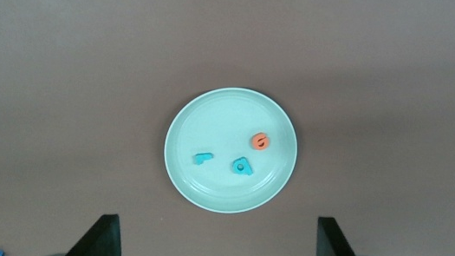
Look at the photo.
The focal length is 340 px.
With 16 cm more along my pointing direction, would I still be short of the green plate at <224, 114>? (yes/no) yes
